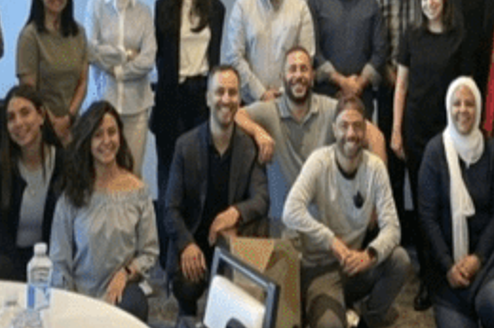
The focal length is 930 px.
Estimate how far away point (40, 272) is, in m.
2.239
